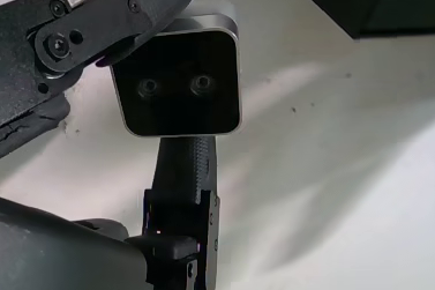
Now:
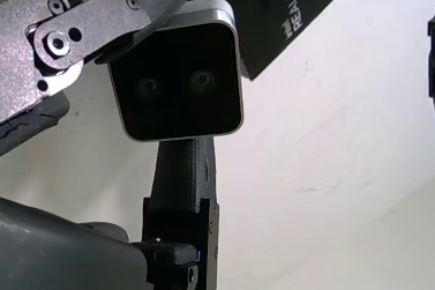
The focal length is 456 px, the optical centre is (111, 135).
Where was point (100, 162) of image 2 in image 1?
[286, 168]
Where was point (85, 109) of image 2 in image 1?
[304, 108]
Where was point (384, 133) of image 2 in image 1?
out of view
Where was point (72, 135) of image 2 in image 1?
[274, 132]
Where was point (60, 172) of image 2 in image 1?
[241, 167]
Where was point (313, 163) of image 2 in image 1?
out of view
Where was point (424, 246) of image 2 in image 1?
out of view
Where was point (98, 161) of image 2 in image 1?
[285, 166]
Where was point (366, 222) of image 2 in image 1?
out of view
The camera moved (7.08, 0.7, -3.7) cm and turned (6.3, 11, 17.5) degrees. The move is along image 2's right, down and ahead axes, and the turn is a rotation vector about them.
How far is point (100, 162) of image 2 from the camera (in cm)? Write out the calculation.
Same point in image 1: (286, 168)
Lens distortion: small
Without the rotation = (286, 168) rotated by (-6.3, -11, -17.5) degrees = (203, 176)
Disparity in x = 203 − 100 = 103 px
Pixels from centre = 203 − 111 = 92 px
Depth = (focal length × move right − pixels from centre × move ahead) / disparity = (456 × 7.08 − 92 × (-3.7)) / 103 = (3228.48 − (-340.4)) / 103 = 3568.88 / 103 = 34.6 cm
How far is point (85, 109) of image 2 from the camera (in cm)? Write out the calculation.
Same point in image 1: (304, 108)
Lens distortion: small
Without the rotation = (304, 108) rotated by (-6.3, -11, -17.5) degrees = (199, 117)
Disparity in x = 199 − 85 = 114 px
Pixels from centre = 199 − 111 = 88 px
Depth = (focal length × move right − pixels from centre × move ahead) / disparity = (456 × 7.08 − 88 × (-3.7)) / 114 = (3228.48 − (-325.6)) / 114 = 3554.08 / 114 = 31.2 cm
